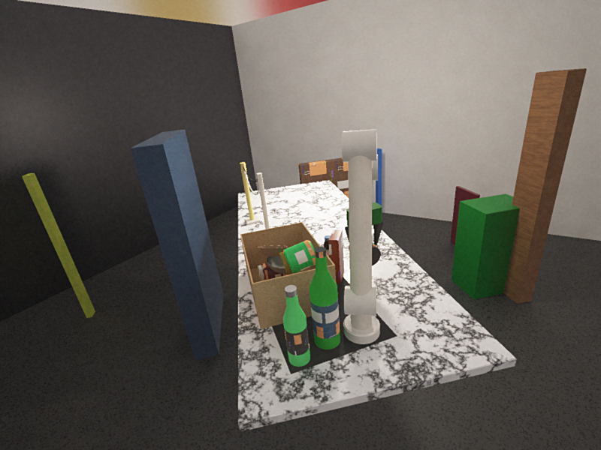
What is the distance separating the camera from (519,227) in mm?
2228

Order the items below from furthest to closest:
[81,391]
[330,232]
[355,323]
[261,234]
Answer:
[81,391], [330,232], [261,234], [355,323]

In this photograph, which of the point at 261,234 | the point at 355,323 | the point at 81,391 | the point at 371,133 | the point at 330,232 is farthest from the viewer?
the point at 81,391

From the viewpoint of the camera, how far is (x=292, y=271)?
3.369 feet

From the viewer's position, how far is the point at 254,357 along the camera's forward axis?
897mm

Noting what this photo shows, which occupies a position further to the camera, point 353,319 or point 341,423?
point 341,423

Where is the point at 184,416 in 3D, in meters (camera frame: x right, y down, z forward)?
(-0.653, 1.081, 1.784)

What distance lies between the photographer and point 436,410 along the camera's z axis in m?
1.68

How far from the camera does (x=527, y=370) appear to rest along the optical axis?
6.053 ft

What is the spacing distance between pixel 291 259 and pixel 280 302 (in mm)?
140

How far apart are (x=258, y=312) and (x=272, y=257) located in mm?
272

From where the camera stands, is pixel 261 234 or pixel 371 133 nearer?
pixel 371 133

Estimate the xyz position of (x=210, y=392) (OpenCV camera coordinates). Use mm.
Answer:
(-542, 1013, 1911)

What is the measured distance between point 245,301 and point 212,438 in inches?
40.04

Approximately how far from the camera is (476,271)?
2359 millimetres

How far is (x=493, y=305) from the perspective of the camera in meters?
2.37

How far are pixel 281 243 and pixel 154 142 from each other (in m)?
0.97

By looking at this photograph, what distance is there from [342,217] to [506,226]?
131.2cm

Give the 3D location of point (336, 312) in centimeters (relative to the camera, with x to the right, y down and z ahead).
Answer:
(9.7, 23.8, 86.1)

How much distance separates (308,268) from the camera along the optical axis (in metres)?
1.30

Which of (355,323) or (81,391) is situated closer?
(355,323)

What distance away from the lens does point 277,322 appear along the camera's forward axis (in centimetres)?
100.7

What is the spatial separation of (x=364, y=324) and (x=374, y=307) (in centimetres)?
7.4
